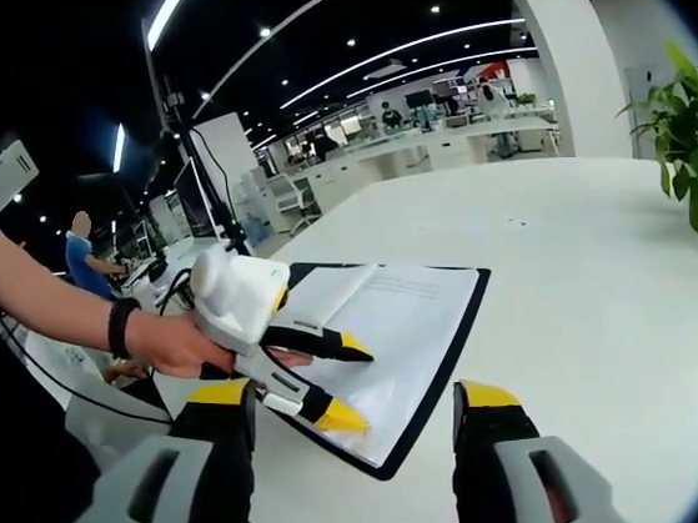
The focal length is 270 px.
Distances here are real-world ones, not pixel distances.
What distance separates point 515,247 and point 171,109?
972 mm

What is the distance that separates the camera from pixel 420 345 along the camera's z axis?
288mm

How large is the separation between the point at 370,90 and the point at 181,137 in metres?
5.92

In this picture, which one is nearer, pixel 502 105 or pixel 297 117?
pixel 502 105

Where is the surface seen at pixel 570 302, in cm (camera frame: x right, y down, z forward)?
(27.3, 4.8, 24.0)

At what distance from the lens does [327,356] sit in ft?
0.92

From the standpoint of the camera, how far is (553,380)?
0.582 ft

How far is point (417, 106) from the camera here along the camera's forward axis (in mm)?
4785

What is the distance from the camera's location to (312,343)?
0.887ft

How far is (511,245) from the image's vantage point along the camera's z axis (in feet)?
1.29

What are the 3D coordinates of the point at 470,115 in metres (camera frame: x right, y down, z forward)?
(1.946, -2.383, 3.485)

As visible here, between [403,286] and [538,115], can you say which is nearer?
[403,286]

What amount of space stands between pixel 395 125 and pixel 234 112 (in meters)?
3.36

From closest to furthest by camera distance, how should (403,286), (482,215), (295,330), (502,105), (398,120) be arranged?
(295,330), (403,286), (482,215), (502,105), (398,120)

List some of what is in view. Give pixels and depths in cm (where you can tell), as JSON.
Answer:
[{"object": "person", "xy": [80, 247]}, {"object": "folder", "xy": [421, 310], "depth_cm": 34.0}]

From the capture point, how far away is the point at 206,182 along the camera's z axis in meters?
0.72

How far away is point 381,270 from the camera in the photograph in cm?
46.9

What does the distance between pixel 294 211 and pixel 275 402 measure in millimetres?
3538
